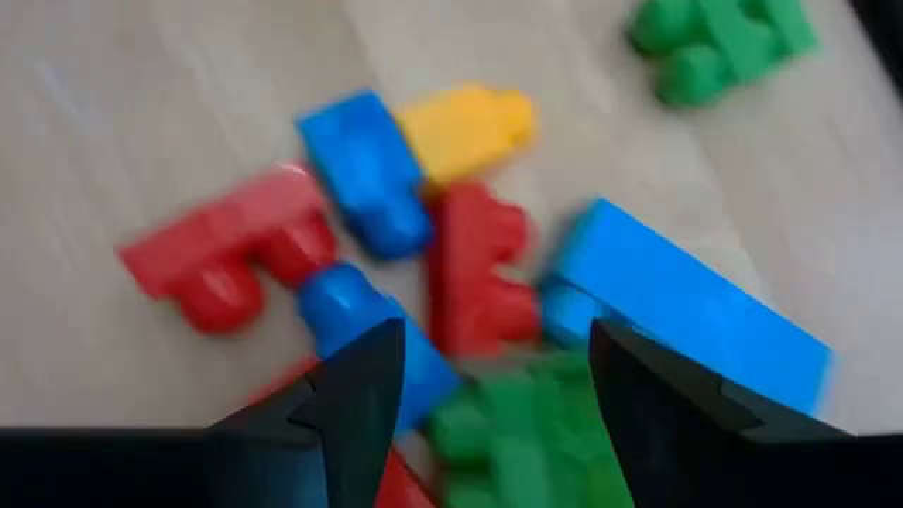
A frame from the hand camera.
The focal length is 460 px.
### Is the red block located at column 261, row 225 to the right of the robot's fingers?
no

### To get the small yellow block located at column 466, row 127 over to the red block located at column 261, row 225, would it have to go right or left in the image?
left

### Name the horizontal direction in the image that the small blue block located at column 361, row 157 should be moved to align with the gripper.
right

